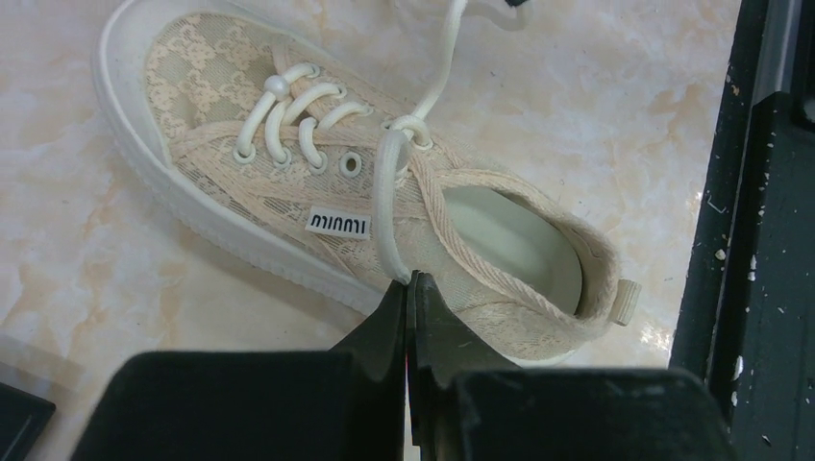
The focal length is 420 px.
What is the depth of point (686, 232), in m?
0.258
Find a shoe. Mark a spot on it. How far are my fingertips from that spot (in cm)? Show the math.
Where the fingertips would meet: pixel (414, 284), depth ≈ 14.9 cm
Shoe: pixel (304, 170), depth ≈ 15.7 cm
Ahead = object depth - fingertip depth = 15.7 - 14.9 = 0.8 cm
Right of the fingertips ≈ -4.2 cm
Down from the fingertips ≈ -4.2 cm
Total distance = √(ahead² + right² + down²) = √(0.8² + (-4.2)² + (-4.2)²) = 6.0 cm
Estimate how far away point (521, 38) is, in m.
0.270
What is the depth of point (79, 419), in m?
0.170
